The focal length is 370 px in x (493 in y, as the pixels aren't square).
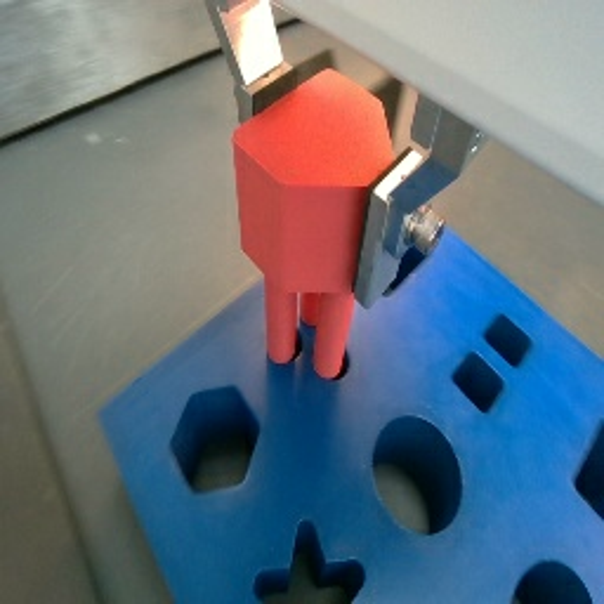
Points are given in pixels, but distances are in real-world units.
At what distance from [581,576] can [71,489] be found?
258 mm

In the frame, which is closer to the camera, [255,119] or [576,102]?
[576,102]

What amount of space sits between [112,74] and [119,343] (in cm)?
27.1

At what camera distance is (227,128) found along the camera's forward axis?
394 mm

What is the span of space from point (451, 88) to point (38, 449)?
24.8 centimetres

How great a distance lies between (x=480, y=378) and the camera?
0.214 meters

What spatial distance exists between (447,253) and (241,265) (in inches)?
6.08

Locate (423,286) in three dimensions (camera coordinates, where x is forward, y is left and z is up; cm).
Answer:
(23.1, -8.1, 0.8)

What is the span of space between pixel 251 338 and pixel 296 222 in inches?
3.75

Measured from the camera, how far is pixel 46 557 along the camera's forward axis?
0.582 feet

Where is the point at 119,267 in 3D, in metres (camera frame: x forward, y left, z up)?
(0.294, 0.141, 0.022)

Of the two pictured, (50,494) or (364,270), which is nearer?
(364,270)

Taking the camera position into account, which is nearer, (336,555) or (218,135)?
(336,555)

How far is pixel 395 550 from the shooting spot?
0.520 feet

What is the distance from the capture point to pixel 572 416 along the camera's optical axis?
0.632ft

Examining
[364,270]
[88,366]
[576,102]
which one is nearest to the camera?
[576,102]

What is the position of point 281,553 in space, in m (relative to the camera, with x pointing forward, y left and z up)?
(0.157, 0.006, -0.080)

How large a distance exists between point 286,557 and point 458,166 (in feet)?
0.433

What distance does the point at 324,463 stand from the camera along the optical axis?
17.6 centimetres

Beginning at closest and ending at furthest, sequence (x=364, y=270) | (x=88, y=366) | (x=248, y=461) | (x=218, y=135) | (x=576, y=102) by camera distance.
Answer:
(x=576, y=102) < (x=364, y=270) < (x=248, y=461) < (x=88, y=366) < (x=218, y=135)

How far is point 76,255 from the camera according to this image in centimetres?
29.8

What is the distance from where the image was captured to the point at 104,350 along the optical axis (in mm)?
257

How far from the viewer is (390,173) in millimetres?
110
